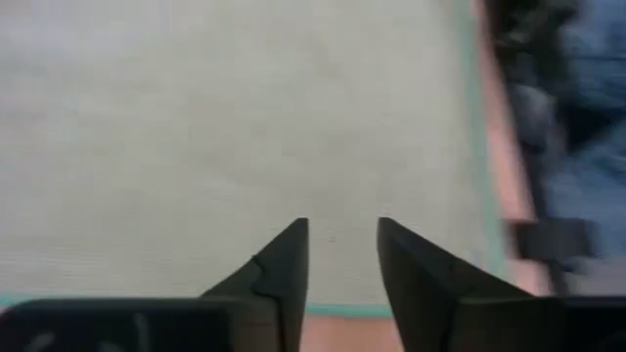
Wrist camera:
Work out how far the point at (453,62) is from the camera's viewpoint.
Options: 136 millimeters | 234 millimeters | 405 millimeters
234 millimeters
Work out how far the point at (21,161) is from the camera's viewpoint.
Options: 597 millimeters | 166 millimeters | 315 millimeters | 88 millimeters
166 millimeters
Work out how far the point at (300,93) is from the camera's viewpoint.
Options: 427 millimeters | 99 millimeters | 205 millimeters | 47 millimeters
205 millimeters
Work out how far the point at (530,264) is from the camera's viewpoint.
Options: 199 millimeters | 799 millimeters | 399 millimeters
199 millimeters
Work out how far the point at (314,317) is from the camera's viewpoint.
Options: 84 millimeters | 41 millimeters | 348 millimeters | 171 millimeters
171 millimeters
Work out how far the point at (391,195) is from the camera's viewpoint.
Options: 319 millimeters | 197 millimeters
197 millimeters
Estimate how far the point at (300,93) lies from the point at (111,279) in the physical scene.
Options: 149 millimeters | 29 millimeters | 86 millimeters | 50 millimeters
149 millimeters
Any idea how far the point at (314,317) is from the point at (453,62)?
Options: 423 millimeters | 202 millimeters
202 millimeters
